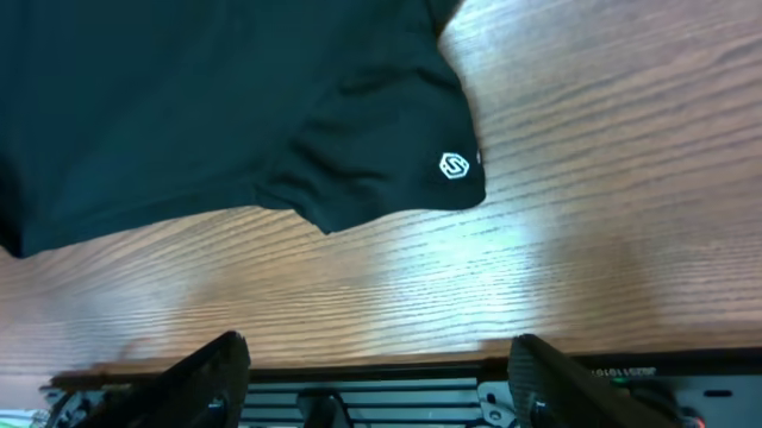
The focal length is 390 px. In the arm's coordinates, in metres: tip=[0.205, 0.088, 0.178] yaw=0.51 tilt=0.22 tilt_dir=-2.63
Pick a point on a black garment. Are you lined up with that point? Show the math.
Black garment: at (192, 106)
Spot straight below the gripper: (438, 158)
Offset right in the picture ≈ -0.188 m
Offset up in the picture ≈ 0.024 m
Picture right, in the arm's axes = (cos(yaw), sin(yaw)) = (cos(0.51), sin(0.51)) = (0.873, 0.488)
Picture up, in the arm's axes = (-sin(yaw), cos(yaw)) = (-0.488, 0.873)
Move = offset right × picture right + offset up × picture up = -0.188 × (0.873, 0.488) + 0.024 × (-0.488, 0.873) = (-0.176, -0.071) m
Target = tip + move = (0.205, 0.088) + (-0.176, -0.071) = (0.029, 0.017) m
Length of the move = √((-0.176)² + (-0.071)²) = 0.190 m
Lined up (within 0.02 m)? 0.190 ≥ 0.02, so no
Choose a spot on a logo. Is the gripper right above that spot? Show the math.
Logo: at (454, 165)
Spot straight below the gripper: (438, 158)
Offset right in the picture ≈ 0.010 m
Offset up in the picture ≈ -0.004 m
Picture right, in the arm's axes = (cos(yaw), sin(yaw)) = (cos(0.51), sin(0.51)) = (0.873, 0.488)
Picture up, in the arm's axes = (-sin(yaw), cos(yaw)) = (-0.488, 0.873)
Move = offset right × picture right + offset up × picture up = 0.010 × (0.873, 0.488) + (-0.004) × (-0.488, 0.873) = (0.011, 0.001) m
Target = tip + move = (0.205, 0.088) + (0.011, 0.001) = (0.216, 0.089) m
Length of the move = √(0.011² + 0.001²) = 0.011 m
Lined up (within 0.02 m)? 0.011 < 0.02, so yes
